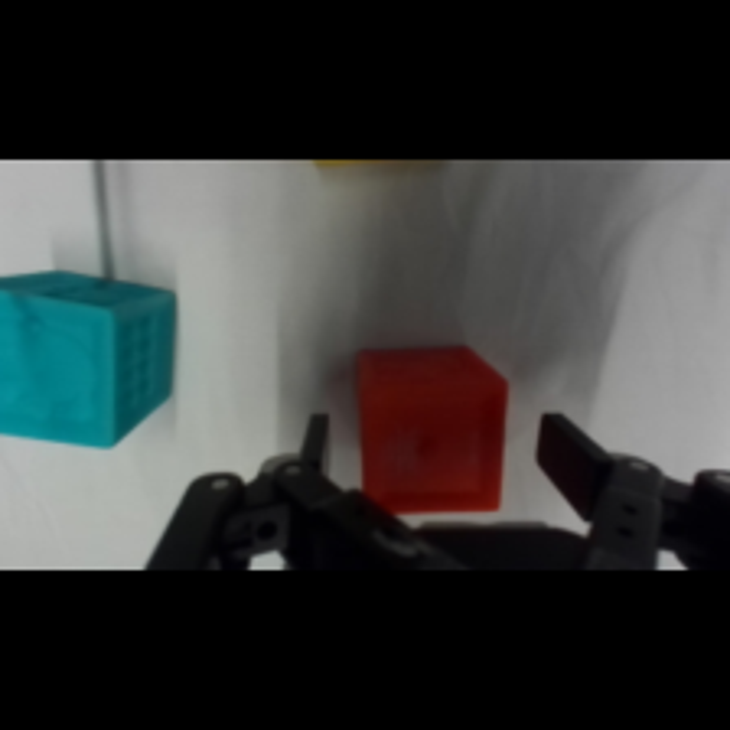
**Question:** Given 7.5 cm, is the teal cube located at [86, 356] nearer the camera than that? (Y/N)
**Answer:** N

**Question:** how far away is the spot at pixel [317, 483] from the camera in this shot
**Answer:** 10.2 cm

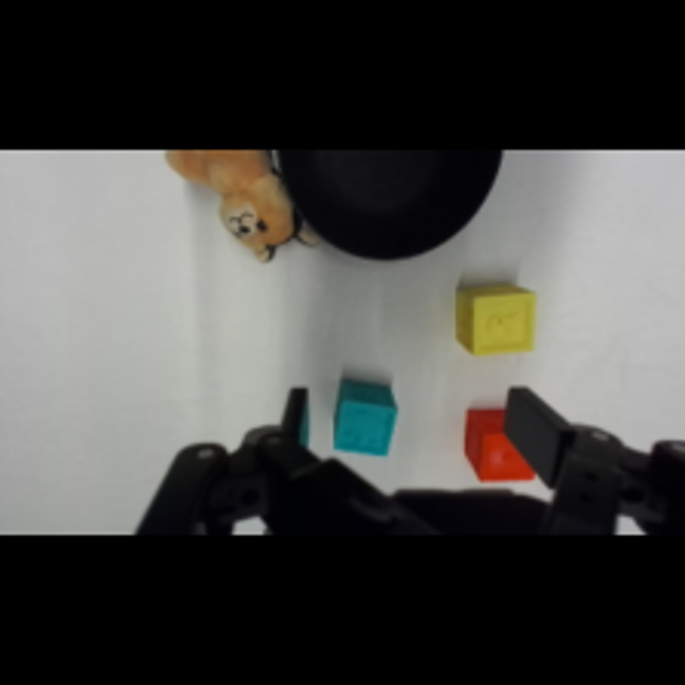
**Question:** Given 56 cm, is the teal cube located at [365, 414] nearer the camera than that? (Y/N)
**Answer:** Y

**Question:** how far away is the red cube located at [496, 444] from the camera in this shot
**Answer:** 37.3 cm

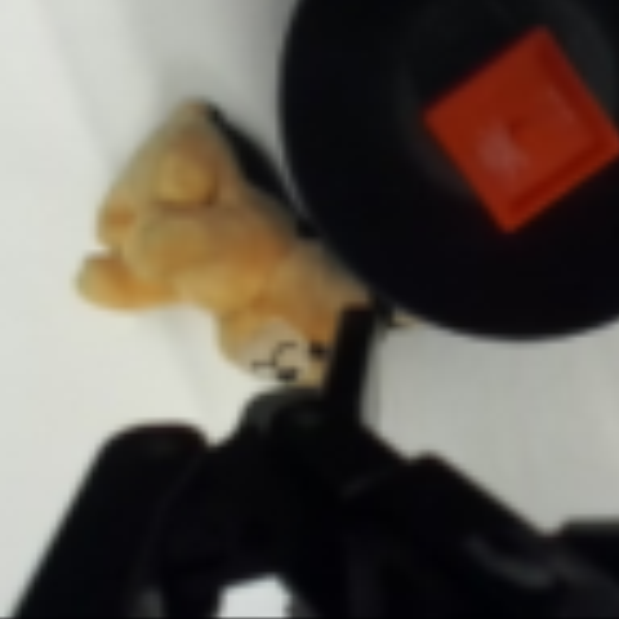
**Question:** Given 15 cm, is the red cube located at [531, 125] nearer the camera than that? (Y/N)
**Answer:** N

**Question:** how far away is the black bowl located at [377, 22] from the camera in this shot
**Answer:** 30.8 cm

